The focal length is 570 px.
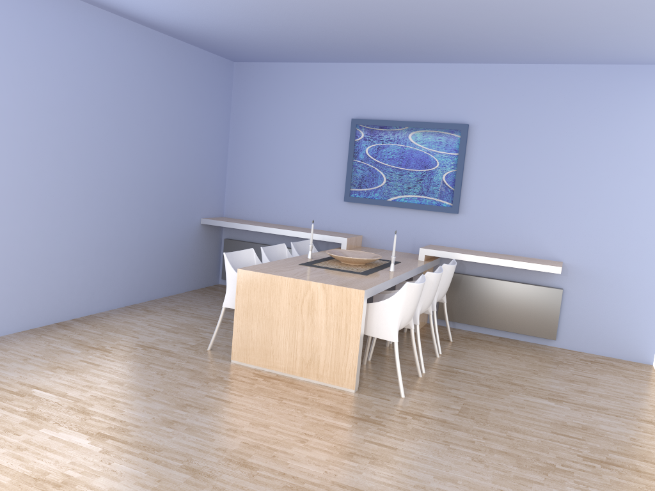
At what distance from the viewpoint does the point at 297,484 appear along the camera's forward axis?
2682 mm

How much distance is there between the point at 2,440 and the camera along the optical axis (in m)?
2.83

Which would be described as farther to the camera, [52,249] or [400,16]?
[52,249]

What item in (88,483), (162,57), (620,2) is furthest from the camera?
(162,57)

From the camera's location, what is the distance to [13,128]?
4.25 meters

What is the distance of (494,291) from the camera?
567cm

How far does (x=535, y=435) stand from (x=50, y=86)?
14.3 feet

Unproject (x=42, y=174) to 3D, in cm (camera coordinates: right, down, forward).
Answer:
(-228, -57, 454)

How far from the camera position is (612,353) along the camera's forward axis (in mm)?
5357

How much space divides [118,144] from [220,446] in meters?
3.31

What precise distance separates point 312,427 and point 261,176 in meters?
3.96

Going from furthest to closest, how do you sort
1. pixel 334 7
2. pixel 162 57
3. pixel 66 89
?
pixel 162 57
pixel 66 89
pixel 334 7

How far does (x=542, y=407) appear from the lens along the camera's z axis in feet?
12.9

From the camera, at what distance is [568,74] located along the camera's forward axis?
5325 millimetres

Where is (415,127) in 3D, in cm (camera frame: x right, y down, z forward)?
(91, -122, 587)

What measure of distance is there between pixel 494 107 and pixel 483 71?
0.38 meters

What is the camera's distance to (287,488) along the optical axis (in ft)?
8.67

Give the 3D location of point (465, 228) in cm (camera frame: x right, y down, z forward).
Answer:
(142, -17, 581)

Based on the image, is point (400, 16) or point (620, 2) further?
point (400, 16)

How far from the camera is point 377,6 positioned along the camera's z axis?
161 inches

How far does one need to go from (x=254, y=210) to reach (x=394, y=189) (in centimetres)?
178

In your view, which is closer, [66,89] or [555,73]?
[66,89]

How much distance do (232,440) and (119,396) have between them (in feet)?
2.91
